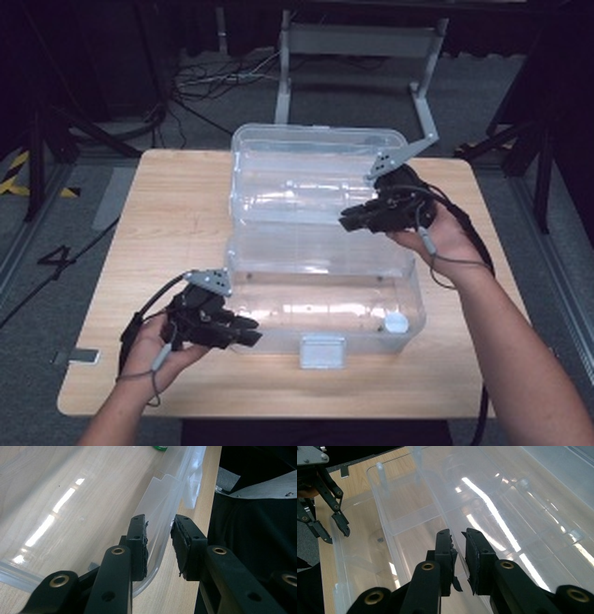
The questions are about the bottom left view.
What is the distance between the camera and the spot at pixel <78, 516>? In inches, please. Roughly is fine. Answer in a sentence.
The distance from the camera to the spot at pixel <78, 516> is 7 inches.
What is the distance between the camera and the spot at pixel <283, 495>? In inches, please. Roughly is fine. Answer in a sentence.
The distance from the camera to the spot at pixel <283, 495> is 11 inches.
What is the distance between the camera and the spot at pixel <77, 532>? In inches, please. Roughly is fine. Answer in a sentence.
The distance from the camera to the spot at pixel <77, 532> is 7 inches.
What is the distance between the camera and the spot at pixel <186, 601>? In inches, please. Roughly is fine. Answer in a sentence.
The distance from the camera to the spot at pixel <186, 601> is 7 inches.
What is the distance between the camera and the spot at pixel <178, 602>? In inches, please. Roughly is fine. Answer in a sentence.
The distance from the camera to the spot at pixel <178, 602> is 7 inches.
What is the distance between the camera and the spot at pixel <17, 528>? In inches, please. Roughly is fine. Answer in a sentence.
The distance from the camera to the spot at pixel <17, 528> is 6 inches.
